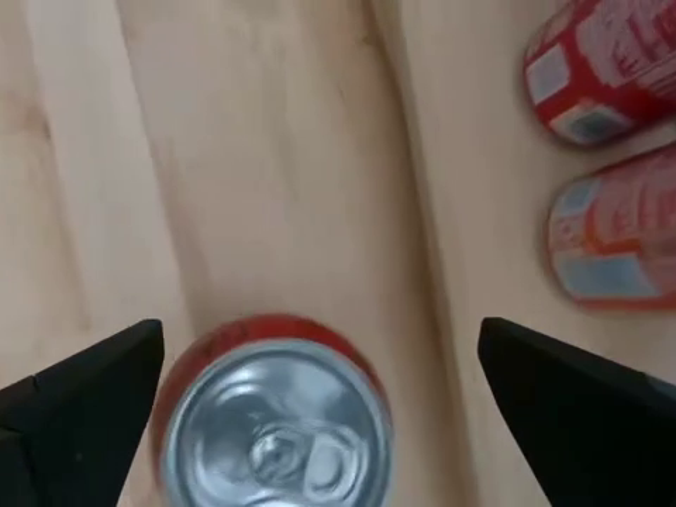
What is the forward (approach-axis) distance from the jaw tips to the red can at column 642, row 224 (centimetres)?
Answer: 4.7 centimetres
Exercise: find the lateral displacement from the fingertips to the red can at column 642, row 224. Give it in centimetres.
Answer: 10.8 centimetres to the right
